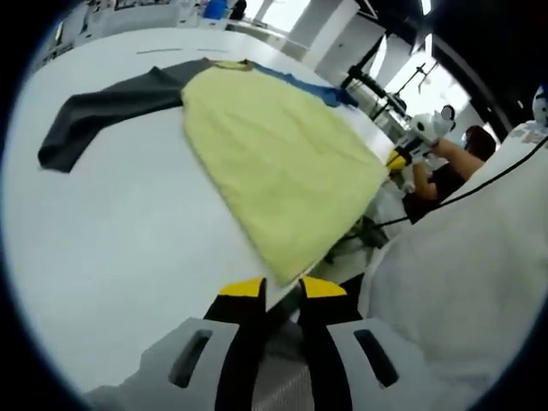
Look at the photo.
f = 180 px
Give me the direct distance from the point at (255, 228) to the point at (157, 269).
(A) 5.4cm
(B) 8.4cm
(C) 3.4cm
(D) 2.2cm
B
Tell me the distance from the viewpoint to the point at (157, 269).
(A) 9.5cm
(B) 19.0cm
A
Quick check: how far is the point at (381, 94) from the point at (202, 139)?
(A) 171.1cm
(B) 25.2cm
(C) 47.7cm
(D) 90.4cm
D
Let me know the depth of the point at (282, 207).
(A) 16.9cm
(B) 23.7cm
A
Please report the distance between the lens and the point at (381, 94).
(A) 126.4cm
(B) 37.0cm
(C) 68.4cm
C
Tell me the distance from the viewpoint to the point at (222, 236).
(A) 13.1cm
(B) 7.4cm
A
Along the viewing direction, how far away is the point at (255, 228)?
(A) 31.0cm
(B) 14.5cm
B
